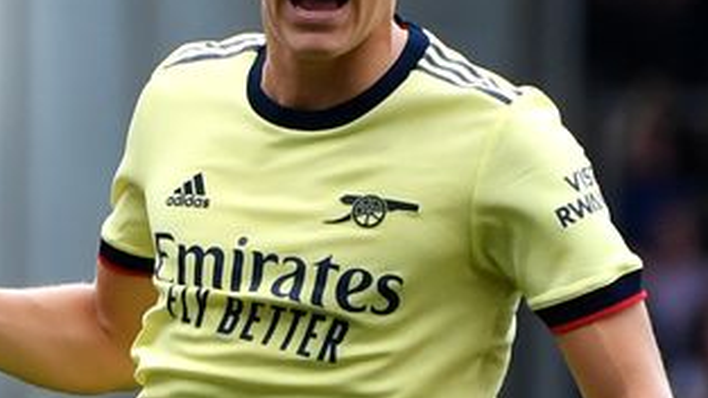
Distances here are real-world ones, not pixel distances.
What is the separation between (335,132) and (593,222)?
0.48 metres

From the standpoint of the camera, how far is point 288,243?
5457 millimetres

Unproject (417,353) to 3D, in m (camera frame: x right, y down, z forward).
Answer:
(0.10, 0.24, 5.43)

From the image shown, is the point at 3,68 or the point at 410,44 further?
the point at 3,68

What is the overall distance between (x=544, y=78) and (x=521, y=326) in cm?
191

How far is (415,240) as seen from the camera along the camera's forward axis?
539 cm

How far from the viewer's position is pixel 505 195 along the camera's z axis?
5315 mm

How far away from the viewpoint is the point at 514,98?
5434mm

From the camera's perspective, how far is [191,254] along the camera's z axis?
5.57 metres

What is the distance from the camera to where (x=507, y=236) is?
5.35 m

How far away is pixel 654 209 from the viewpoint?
1971 centimetres

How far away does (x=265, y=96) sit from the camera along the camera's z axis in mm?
5637

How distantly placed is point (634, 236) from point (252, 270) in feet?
47.2

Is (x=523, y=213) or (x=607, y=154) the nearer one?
(x=523, y=213)

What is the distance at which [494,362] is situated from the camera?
5544mm

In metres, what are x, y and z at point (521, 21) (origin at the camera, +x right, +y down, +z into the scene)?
(1.07, -1.13, 22.46)

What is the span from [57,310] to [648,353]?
4.05 ft

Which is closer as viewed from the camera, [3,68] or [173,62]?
[173,62]

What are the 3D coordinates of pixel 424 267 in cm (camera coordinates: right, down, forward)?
(11, 11, 540)

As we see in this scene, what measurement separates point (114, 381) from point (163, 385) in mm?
543

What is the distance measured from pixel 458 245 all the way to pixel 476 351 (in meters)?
0.19
